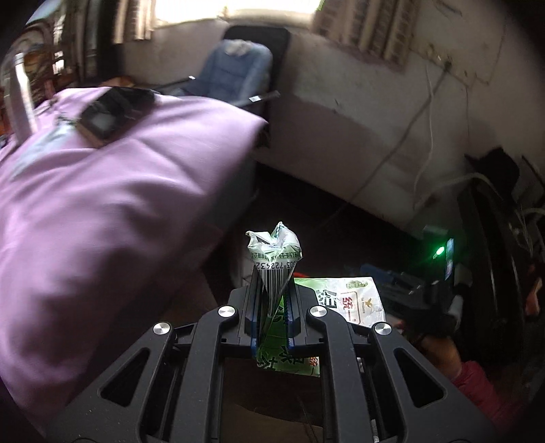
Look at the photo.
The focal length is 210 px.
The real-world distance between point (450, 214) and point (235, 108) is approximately 114.5 centimetres.
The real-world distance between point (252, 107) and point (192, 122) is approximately 57.7 centimetres.
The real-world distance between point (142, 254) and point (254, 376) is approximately 80.1 centimetres.
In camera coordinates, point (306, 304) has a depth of 8.8 centimetres.
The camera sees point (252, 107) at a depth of 65.8 centimetres.
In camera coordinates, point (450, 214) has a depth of 80.2 centimetres.
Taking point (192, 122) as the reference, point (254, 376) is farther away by 47.9 centimetres.
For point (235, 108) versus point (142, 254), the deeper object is point (235, 108).
